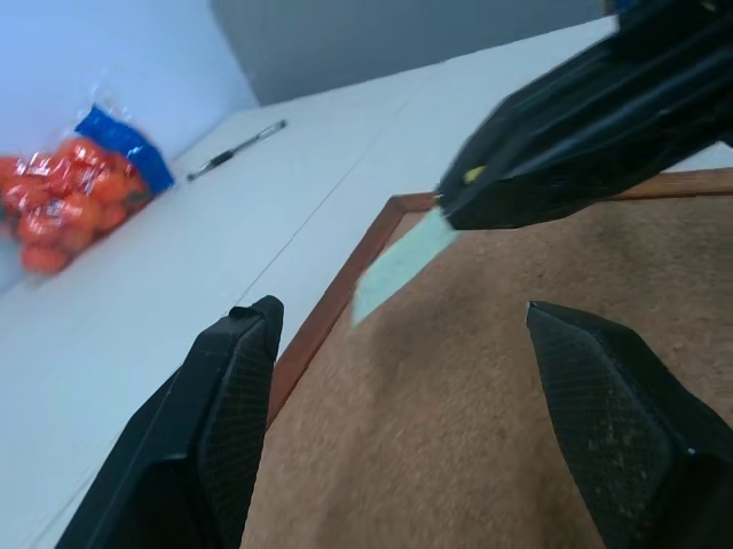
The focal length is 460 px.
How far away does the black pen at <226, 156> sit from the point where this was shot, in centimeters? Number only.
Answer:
58.3
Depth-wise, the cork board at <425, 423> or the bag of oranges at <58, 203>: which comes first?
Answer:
cork board
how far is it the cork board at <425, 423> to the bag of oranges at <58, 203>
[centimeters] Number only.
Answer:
50.3
